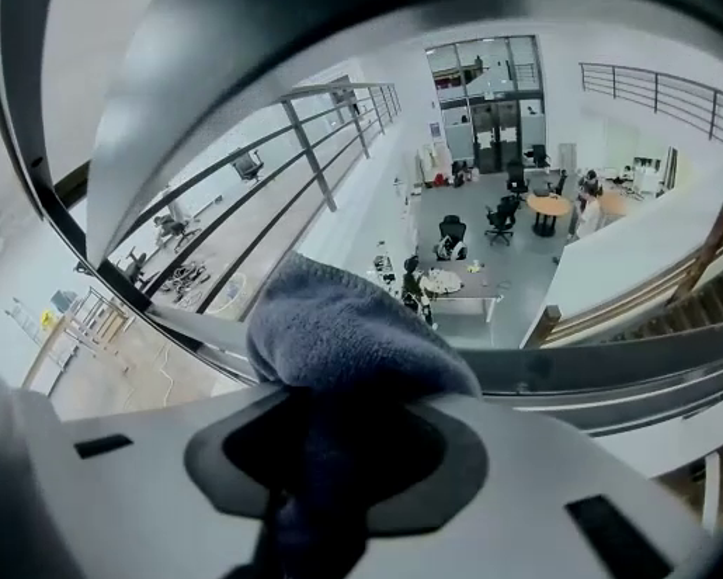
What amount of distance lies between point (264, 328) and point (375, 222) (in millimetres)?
1674

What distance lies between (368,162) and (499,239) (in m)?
4.033

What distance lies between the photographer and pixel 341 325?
91 millimetres

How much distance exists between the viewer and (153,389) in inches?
39.70

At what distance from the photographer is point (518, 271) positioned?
395.1cm

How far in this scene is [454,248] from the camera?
394.5 centimetres

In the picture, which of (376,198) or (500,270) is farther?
(500,270)

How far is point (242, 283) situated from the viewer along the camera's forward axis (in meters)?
1.008

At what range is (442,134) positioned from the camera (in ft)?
19.003

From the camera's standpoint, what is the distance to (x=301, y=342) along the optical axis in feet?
0.310

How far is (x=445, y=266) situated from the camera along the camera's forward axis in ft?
12.699

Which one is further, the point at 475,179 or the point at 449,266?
the point at 475,179

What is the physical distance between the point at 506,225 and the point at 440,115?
4249 mm

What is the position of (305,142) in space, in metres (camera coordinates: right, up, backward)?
(-0.353, 0.980, -1.190)

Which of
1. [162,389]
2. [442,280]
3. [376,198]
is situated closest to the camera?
[162,389]

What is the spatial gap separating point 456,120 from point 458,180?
79.97 inches

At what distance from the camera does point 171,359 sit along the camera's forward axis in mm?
1170

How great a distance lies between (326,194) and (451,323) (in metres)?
3.284

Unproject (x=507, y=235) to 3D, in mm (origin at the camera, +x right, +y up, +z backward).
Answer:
(3572, 1242, -4632)

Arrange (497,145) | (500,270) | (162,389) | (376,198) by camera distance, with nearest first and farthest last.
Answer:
(162,389) → (376,198) → (500,270) → (497,145)

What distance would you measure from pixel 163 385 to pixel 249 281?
1032 millimetres

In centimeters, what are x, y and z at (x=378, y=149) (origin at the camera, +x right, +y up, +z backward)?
(27.3, 188.4, -254.8)

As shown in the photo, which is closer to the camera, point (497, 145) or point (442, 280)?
point (442, 280)
